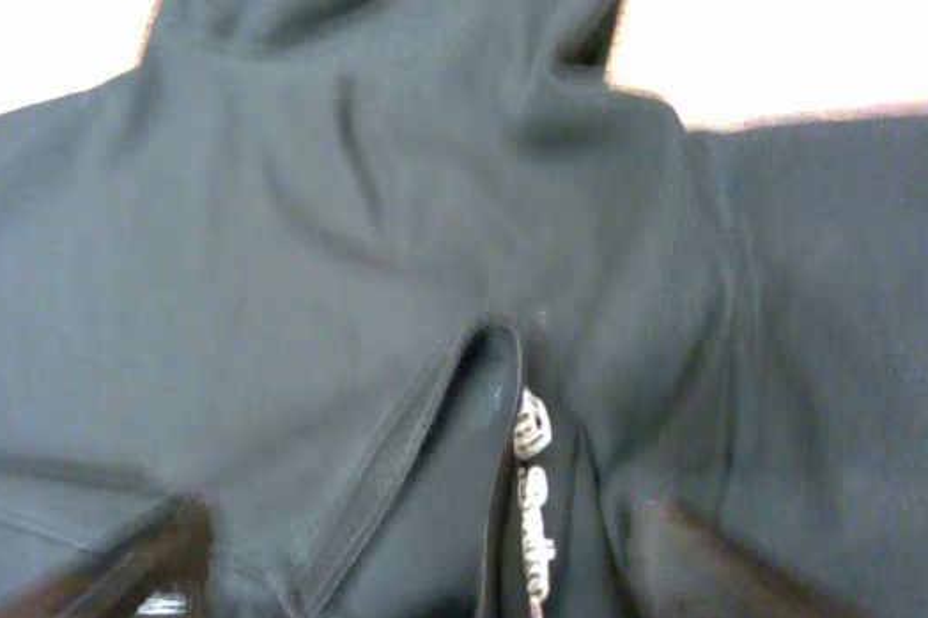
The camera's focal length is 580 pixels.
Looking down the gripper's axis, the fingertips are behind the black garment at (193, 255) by 15.5 cm.
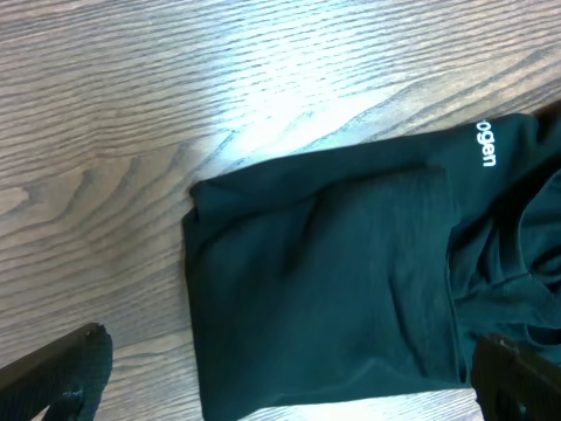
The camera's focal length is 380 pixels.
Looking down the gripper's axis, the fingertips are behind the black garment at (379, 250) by 12.5 cm.
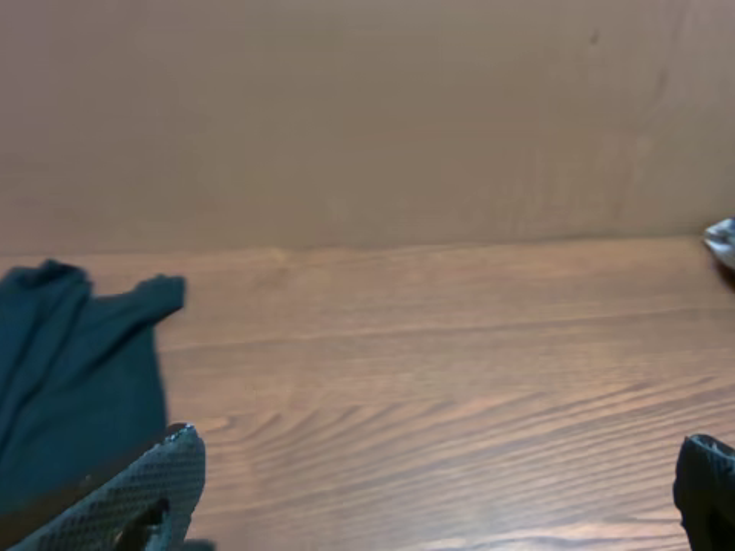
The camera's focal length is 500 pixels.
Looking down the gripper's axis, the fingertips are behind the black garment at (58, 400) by 23.0 cm.
